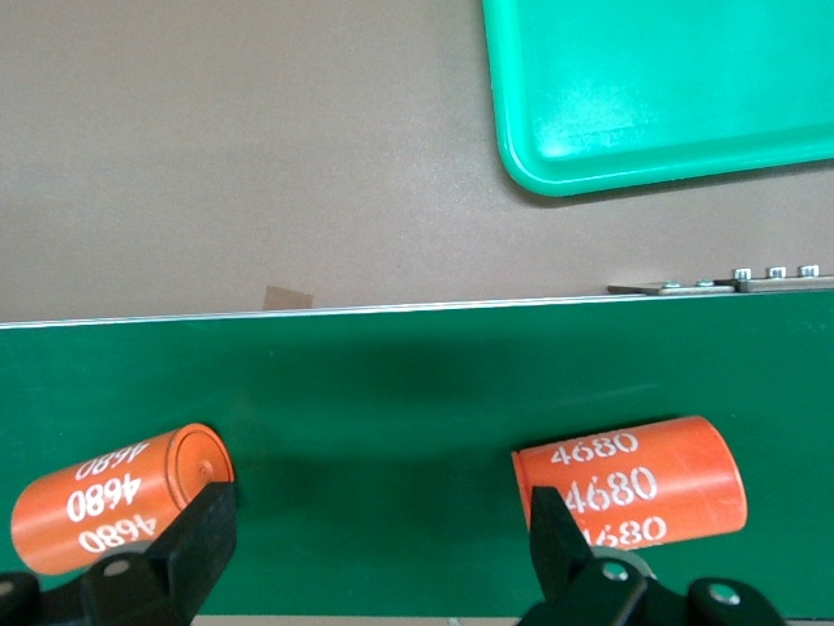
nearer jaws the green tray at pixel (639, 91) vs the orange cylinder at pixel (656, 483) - the orange cylinder
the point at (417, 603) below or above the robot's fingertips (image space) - below
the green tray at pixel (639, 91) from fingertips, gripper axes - right 133 mm, up 169 mm and forward 131 mm
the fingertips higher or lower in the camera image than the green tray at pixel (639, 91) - lower
